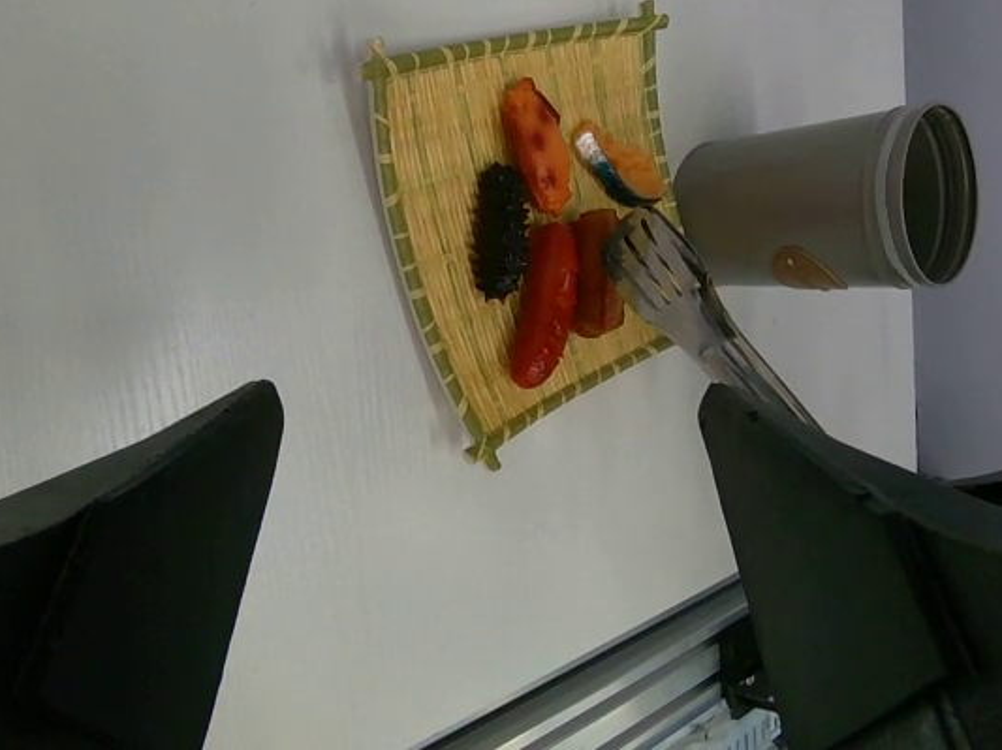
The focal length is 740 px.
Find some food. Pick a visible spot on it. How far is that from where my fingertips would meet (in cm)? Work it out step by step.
Where the fingertips would meet: pixel (495, 401), depth ≈ 14.9 cm
Food: pixel (529, 115), depth ≈ 40.1 cm
Forward = object depth − fingertip depth = 40.1 − 14.9 = 25.2 cm
Right of the fingertips ≈ 1.5 cm
Down from the fingertips ≈ -12.4 cm
Straight-line distance = √(forward² + right² + down²) = √(25.2² + 1.5² + (-12.4)²) = 28.1 cm
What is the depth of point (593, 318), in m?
0.42
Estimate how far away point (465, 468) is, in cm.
40.6
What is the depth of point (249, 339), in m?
0.33
